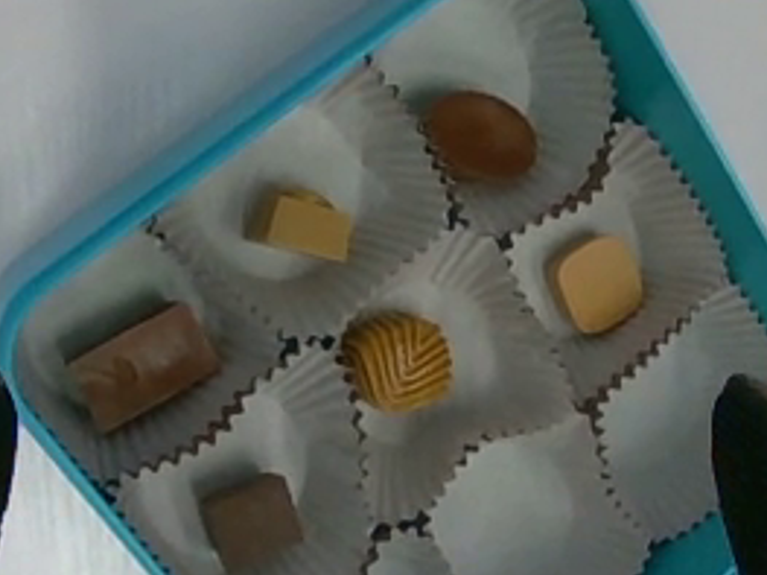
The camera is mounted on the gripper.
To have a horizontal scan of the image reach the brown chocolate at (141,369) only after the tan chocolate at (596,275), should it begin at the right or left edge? Right
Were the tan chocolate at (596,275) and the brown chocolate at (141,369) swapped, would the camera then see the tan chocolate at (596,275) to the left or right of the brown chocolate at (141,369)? Left
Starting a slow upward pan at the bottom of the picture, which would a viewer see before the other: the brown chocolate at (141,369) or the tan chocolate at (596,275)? The brown chocolate
